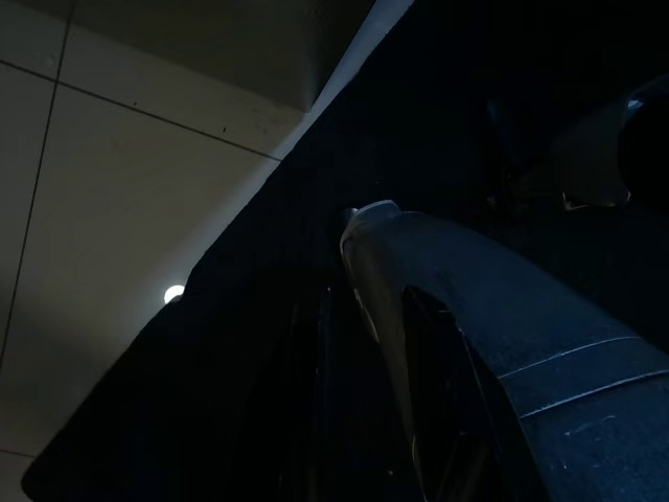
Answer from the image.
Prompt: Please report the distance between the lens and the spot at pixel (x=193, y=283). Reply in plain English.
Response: Estimated at 569mm.

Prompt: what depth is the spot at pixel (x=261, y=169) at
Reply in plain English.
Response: Roughly 543mm.

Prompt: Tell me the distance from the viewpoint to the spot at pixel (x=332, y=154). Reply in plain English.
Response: Depth: 550mm.

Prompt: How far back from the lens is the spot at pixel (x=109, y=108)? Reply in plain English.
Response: About 531mm from the camera.

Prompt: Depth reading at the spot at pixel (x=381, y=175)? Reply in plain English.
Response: Looks like 561mm.

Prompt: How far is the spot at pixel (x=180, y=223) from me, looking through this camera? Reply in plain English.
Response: That's 554mm.

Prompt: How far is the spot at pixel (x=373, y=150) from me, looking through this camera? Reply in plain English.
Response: Its depth is about 556mm.

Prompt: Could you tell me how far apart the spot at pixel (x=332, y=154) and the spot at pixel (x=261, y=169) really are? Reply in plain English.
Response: Roughly 93mm in a straight line.

